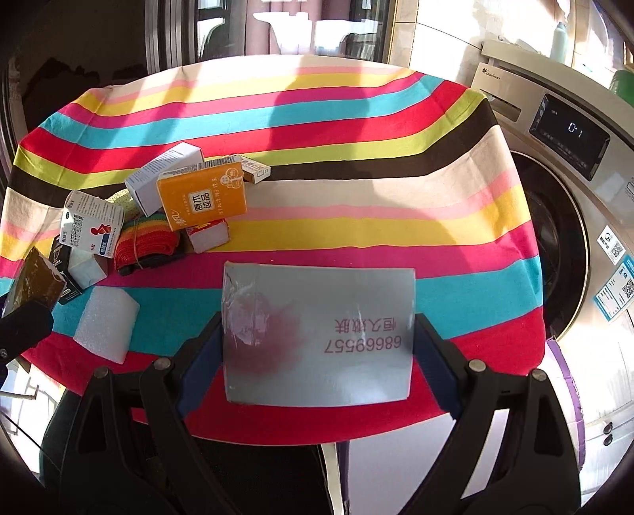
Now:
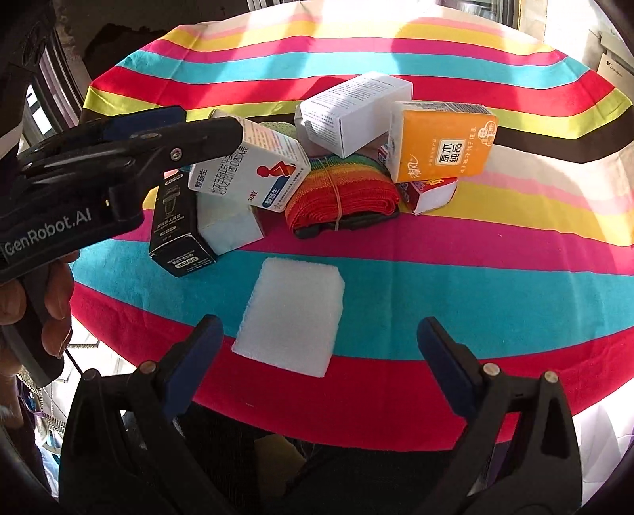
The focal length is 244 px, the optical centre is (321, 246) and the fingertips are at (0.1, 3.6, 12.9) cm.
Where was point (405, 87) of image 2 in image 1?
[192, 154]
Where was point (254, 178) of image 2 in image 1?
[90, 236]
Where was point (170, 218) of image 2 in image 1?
[55, 262]
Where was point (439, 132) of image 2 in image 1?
[185, 189]
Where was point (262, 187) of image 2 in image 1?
[96, 241]
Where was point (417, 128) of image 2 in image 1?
[168, 190]
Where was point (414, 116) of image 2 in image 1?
[164, 183]
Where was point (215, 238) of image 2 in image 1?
[78, 277]
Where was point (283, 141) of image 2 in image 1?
[110, 209]
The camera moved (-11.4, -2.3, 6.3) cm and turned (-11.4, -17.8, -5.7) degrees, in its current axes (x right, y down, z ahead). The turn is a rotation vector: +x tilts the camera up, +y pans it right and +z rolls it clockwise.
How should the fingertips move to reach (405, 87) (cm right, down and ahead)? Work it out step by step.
Same point in image 1: (192, 154)
Lens distortion: too large to triangulate
Estimated depth ~ 14.9 cm
Right of the camera ~ 6.4 cm
Down from the camera ~ -12.1 cm
Offset = (right, down, depth) - fingertips = (6.4, -12.1, 14.9) - (0.1, 3.6, 12.9) = (6.3, -15.7, 2.0) cm
Between the fingers? no
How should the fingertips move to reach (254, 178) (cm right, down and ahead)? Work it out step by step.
Same point in image 1: (90, 236)
Lens distortion: too large to triangulate
Estimated depth ~ 13.6 cm
Right of the camera ~ -3.9 cm
Down from the camera ~ -4.0 cm
Offset = (right, down, depth) - fingertips = (-3.9, -4.0, 13.6) - (0.1, 3.6, 12.9) = (-4.0, -7.6, 0.7) cm
Between the fingers? no
